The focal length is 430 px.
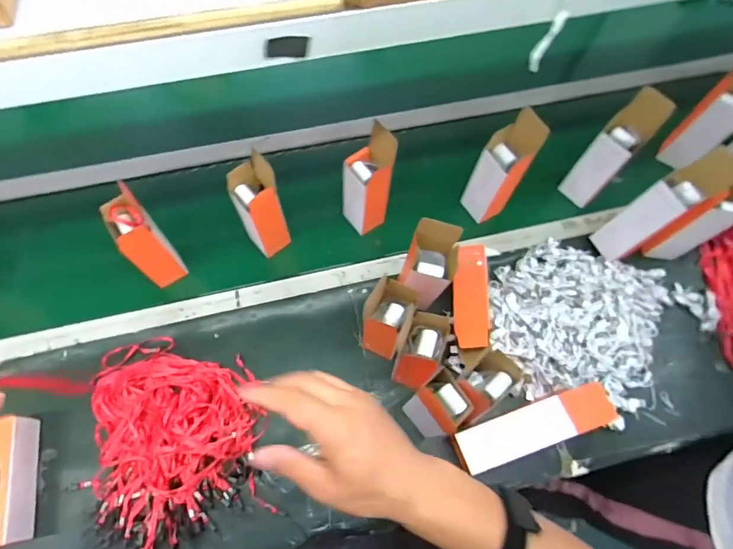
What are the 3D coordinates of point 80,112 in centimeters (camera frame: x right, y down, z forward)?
(-73.4, -41.6, 109.6)

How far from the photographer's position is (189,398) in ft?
2.328

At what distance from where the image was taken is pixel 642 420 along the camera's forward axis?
0.760m

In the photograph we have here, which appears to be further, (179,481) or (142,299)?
(142,299)

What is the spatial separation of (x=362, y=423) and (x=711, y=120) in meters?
0.969

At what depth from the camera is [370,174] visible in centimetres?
72.9

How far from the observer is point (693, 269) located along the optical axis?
87.6cm

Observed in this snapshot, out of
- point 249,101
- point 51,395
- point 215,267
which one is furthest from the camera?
point 249,101

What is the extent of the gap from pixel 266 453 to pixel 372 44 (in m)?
0.365

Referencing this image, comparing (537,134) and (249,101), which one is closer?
(537,134)

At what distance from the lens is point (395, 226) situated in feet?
3.411

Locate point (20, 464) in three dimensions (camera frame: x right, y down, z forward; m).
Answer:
(-0.537, 0.295, 0.660)

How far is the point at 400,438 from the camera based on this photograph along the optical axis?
1.181 feet

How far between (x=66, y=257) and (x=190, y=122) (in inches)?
18.04

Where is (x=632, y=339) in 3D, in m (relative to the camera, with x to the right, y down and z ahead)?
(0.468, 0.114, 0.778)

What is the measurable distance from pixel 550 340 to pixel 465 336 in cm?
16.9

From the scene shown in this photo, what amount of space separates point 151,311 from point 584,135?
2.994 ft

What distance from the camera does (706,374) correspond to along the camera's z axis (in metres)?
0.858

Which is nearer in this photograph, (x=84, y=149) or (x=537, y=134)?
(x=537, y=134)

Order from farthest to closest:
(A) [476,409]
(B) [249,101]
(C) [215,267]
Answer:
(B) [249,101] → (C) [215,267] → (A) [476,409]

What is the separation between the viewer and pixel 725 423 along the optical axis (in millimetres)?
859

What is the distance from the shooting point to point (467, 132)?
0.917 m

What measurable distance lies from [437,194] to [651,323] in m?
0.477
